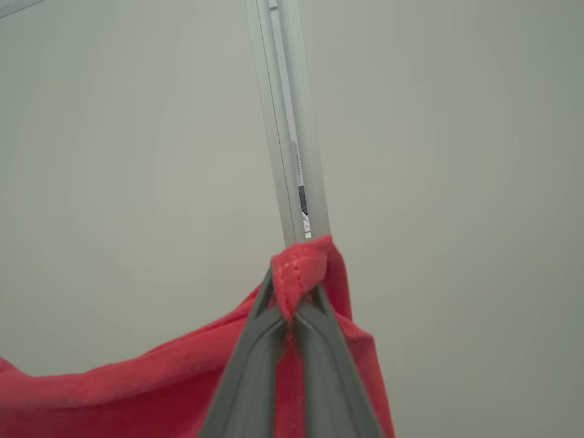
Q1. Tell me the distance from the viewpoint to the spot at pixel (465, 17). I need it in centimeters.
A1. 42.5 centimeters

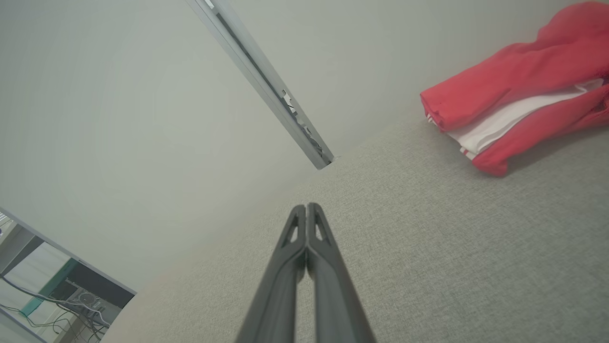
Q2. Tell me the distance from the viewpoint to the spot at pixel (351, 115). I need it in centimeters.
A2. 69.6 centimeters

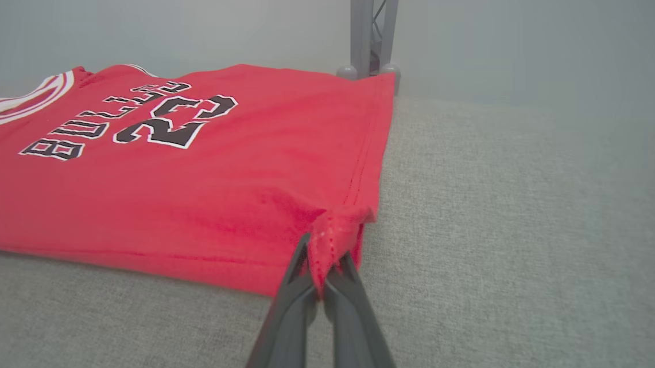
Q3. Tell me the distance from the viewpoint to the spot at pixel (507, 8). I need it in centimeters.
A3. 42.4 centimeters

